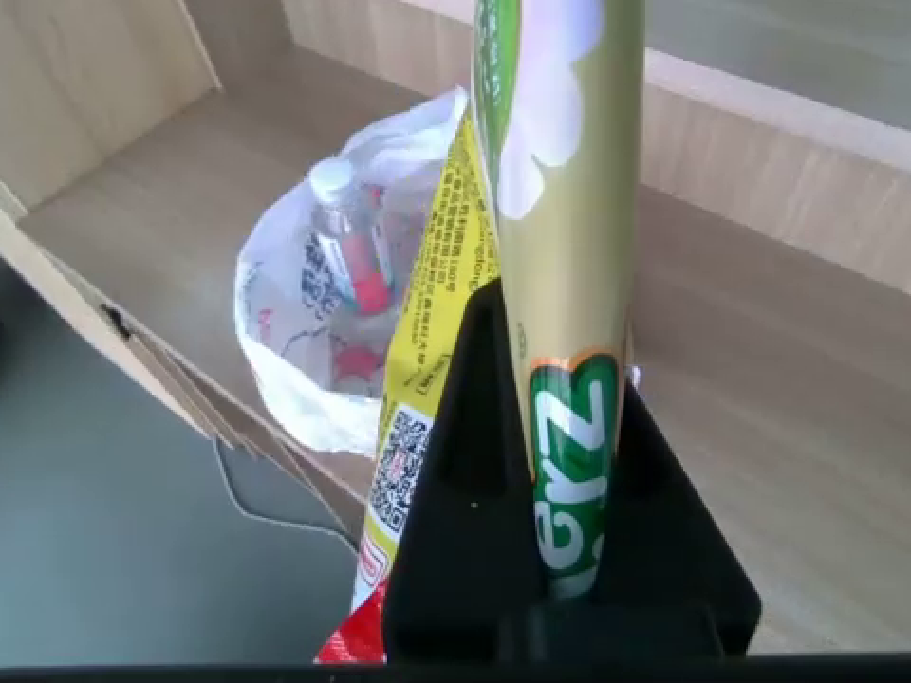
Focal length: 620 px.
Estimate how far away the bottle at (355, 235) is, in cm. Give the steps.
Physical size ~ 5.5 cm
Opposite edges: (321, 245), (381, 228)
Size in pixels = sqrt((381 - 321)**2 + (245 - 228)**2) = 62 px
Depth = focal length * physical size / size in pixels = 620 * 5.5 / 62 = 55.0 cm
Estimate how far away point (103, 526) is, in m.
1.24
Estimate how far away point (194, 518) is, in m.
1.24
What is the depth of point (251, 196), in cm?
76.3
